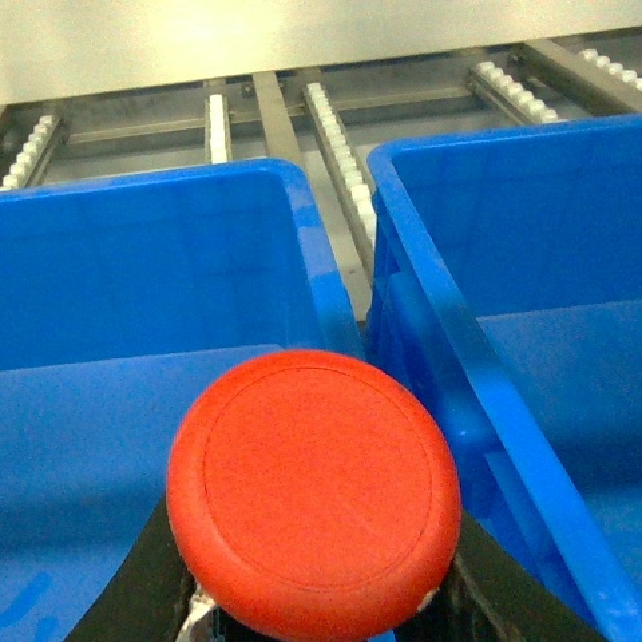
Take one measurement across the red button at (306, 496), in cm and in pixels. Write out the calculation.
Actual size ≈ 3.5 cm
Endpoints: (166, 496), (459, 496)
Apparent size = 459 - 166 = 293 px
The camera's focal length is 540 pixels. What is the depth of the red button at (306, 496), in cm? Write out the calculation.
Distance from the camera = focal length × actual size / apparent size = 540 × 3.5 / 293 = 6.5 cm
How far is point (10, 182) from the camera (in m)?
0.751
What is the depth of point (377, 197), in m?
0.317
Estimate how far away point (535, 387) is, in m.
0.392
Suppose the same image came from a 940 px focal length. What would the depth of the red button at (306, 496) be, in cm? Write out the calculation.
Distance from the camera = focal length × actual size / apparent size = 940 × 3.5 / 293 = 11.2 cm
